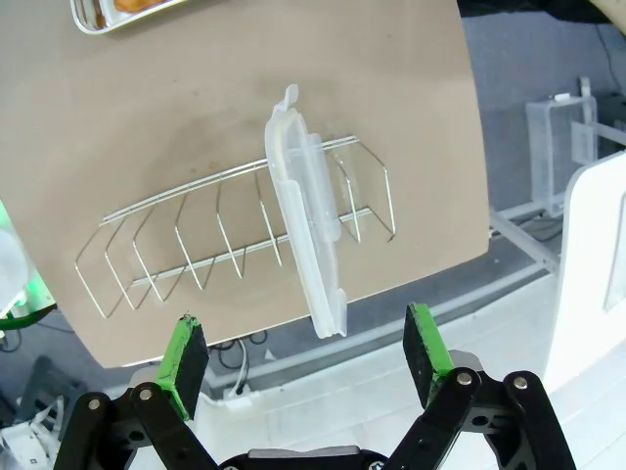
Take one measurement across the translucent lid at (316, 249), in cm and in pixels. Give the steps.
Real size ~ 17.8 cm
Edge pixels: (282, 100), (336, 332)
Apparent size = sqrt((336 - 282)**2 + (332 - 100)**2) = 238 px
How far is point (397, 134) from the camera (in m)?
0.38
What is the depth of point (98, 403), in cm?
8.4
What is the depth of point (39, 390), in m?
1.44
